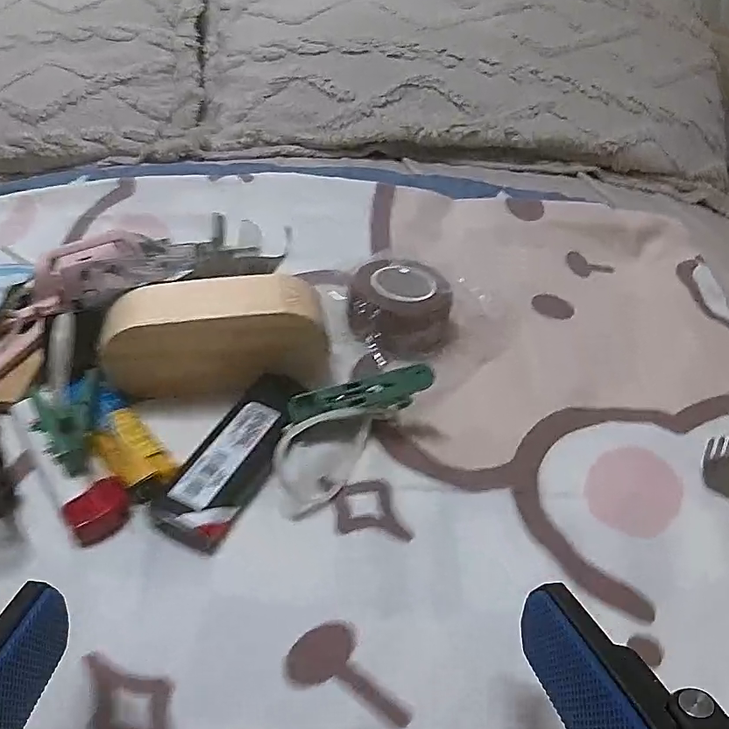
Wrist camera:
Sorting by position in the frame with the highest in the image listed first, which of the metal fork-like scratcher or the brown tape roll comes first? The brown tape roll
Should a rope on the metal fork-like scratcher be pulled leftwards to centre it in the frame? Yes
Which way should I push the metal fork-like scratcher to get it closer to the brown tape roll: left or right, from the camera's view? Left
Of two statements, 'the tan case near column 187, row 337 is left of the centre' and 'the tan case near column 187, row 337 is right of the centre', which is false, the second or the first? The second
